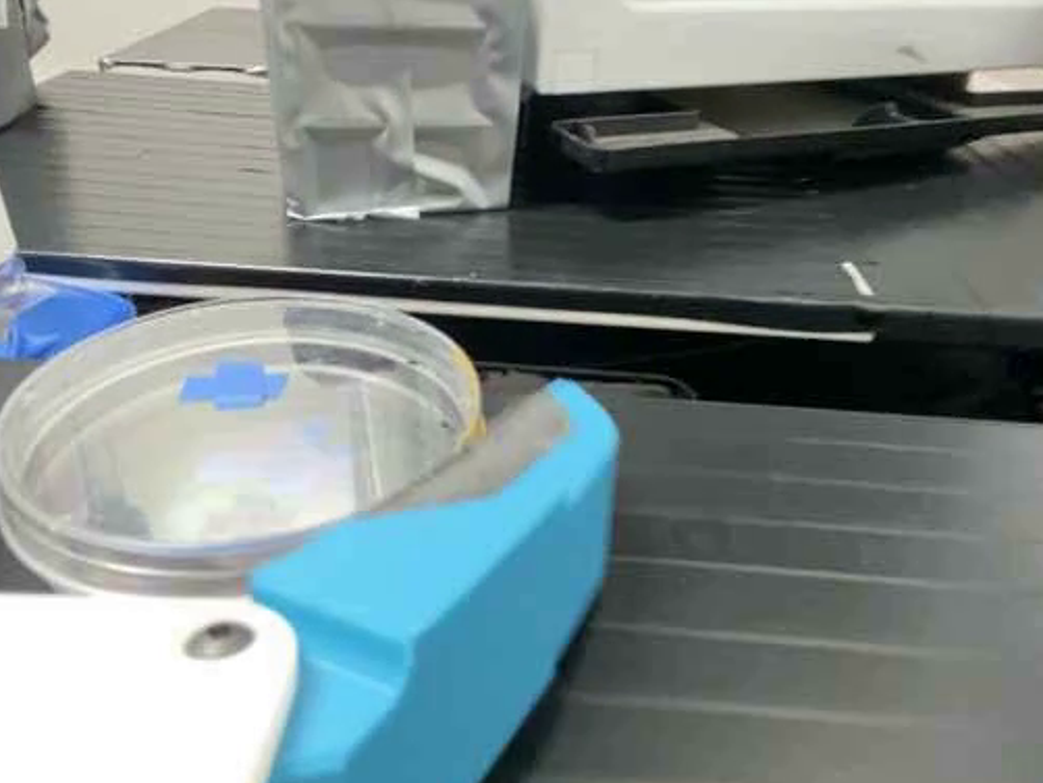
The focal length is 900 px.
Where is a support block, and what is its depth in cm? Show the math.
Position in the image: (387, 44)
Edge pixels: (266, 48), (529, 28)
Apparent size = √((529 - 266)² + (48 - 28)²) = 264 px
Physical size ≈ 9.4 cm
Depth = focal length × physical size / apparent size = 900 × 9.4 / 264 = 32.0 cm
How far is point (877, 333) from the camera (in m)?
0.297
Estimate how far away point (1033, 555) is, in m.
0.187
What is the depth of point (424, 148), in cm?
34.4
